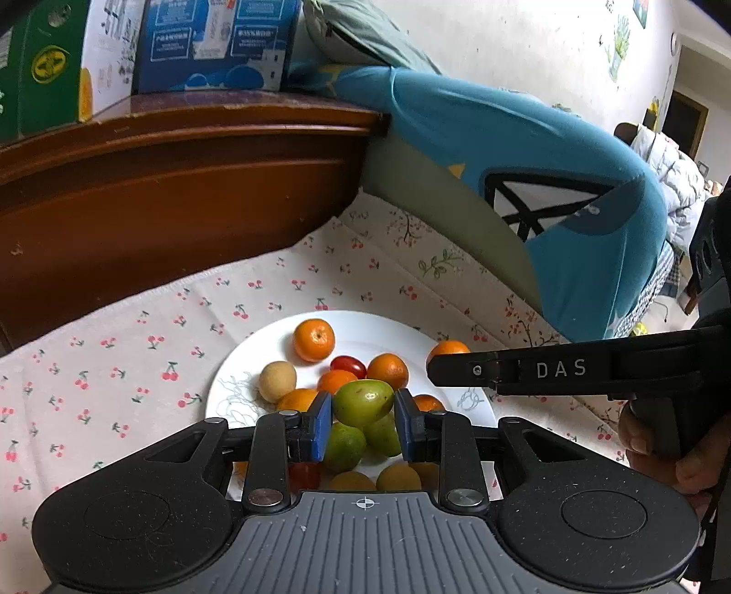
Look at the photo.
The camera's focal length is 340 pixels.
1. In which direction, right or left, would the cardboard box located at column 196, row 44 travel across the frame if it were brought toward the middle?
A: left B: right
B
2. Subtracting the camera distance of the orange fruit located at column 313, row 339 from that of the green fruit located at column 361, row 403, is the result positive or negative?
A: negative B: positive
A
